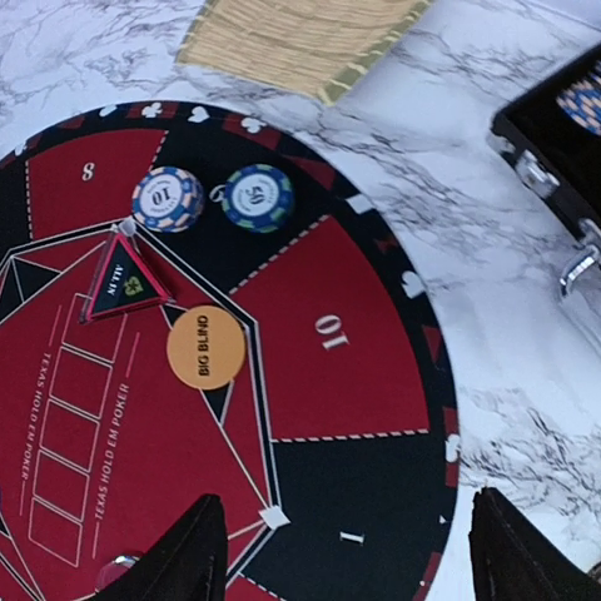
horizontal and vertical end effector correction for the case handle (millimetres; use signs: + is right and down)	(147, -13)
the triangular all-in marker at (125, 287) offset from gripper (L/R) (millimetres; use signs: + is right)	-137
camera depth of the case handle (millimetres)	224
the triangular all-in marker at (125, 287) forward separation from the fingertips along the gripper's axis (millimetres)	164
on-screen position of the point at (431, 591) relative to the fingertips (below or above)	below
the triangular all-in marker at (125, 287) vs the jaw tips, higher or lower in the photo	higher
